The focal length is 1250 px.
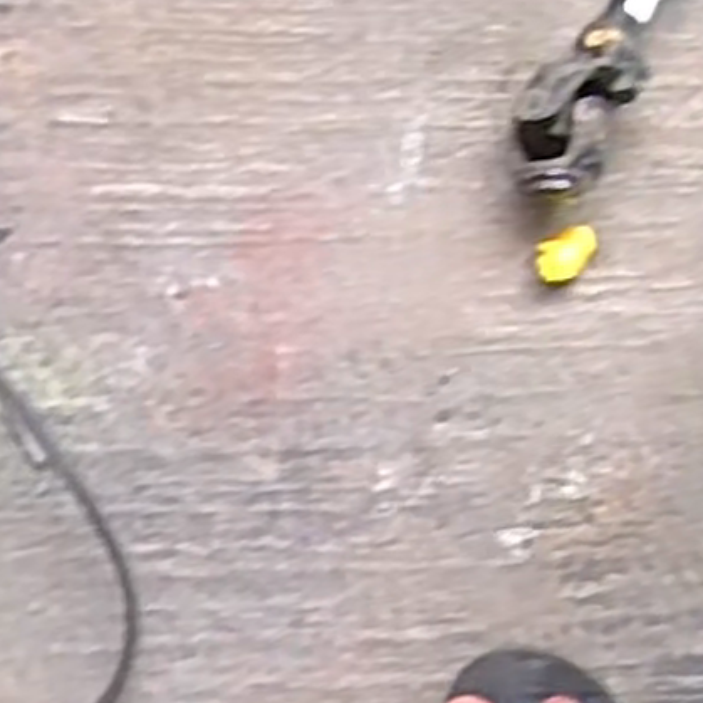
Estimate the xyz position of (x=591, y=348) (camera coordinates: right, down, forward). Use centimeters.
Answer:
(10.8, -0.2, 55.6)

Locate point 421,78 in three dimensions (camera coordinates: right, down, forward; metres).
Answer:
(0.031, -0.121, 0.546)

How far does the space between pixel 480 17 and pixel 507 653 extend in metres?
0.28

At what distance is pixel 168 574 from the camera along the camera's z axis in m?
0.54

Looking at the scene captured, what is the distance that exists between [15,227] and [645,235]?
27.3 cm

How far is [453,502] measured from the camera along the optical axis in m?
0.55

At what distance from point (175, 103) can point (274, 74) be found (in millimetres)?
44

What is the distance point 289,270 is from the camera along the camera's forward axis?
545 millimetres

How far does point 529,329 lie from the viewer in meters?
0.56

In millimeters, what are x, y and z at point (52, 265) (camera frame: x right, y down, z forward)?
(-124, -36, 535)

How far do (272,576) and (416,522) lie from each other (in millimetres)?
65

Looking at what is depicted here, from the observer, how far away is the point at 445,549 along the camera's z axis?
54.9 cm

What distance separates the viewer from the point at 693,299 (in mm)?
558

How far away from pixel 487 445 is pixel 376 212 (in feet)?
0.37

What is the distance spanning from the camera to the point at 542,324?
555 mm

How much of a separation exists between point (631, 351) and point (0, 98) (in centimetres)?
29.3

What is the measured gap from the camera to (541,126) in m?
0.53

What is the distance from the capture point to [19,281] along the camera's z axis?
1.750 feet
